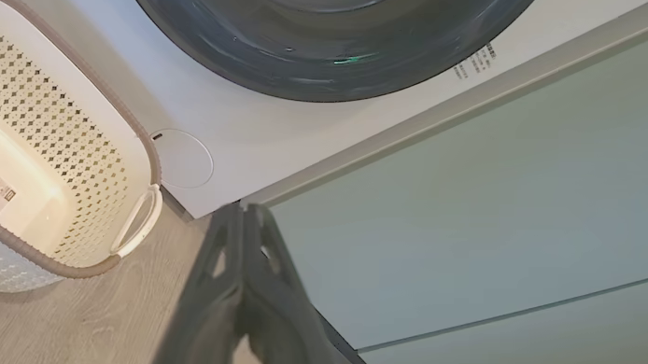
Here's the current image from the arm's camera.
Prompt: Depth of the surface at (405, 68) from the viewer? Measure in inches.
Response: 20.9 inches

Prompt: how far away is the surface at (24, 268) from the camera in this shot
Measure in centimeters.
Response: 38.7 centimeters

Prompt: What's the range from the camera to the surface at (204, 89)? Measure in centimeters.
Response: 61.1 centimeters

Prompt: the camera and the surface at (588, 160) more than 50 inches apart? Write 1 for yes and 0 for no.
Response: 0

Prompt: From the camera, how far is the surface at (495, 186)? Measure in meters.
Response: 0.681 meters

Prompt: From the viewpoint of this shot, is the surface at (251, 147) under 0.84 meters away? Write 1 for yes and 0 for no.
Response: 1

